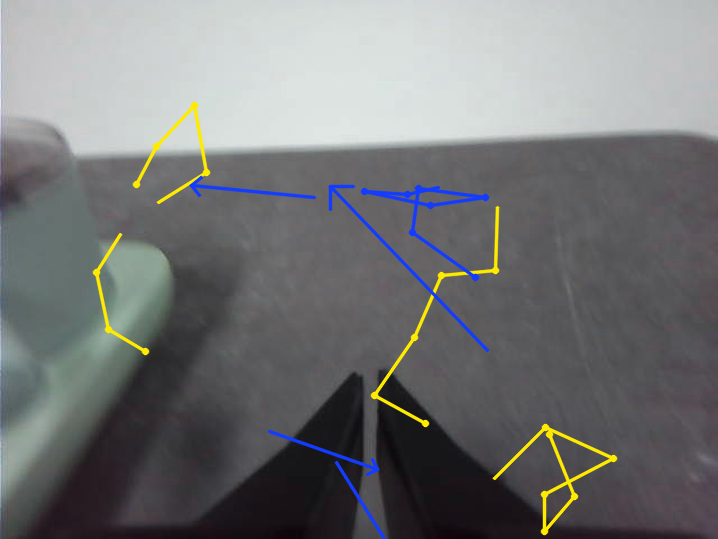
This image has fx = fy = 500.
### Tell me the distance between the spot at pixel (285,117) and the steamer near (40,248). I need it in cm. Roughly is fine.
49 centimeters

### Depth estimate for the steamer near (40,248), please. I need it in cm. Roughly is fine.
23 centimeters

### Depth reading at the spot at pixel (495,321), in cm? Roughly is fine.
35 centimeters

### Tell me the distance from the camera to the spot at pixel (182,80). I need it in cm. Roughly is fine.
67 centimeters

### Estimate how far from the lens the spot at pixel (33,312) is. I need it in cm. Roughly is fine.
23 centimeters

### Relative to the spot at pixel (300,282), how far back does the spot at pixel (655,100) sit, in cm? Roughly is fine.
25 centimeters

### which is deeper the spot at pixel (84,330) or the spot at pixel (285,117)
the spot at pixel (285,117)

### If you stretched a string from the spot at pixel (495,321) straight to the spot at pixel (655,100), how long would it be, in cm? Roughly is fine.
48 centimeters

